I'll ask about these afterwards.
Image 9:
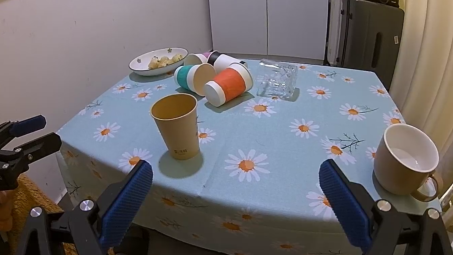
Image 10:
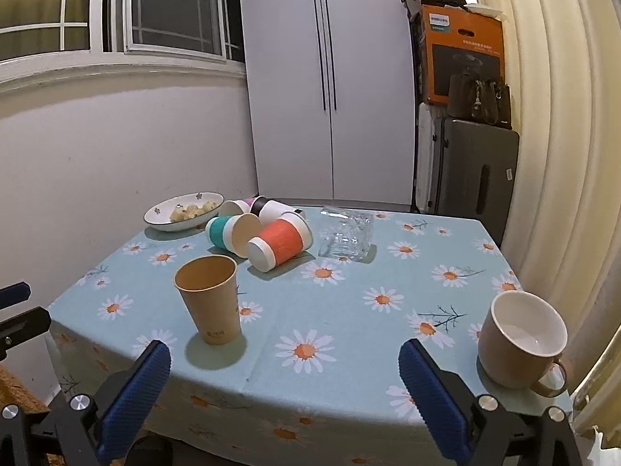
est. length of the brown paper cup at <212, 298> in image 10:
103 mm
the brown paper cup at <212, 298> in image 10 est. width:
58 mm
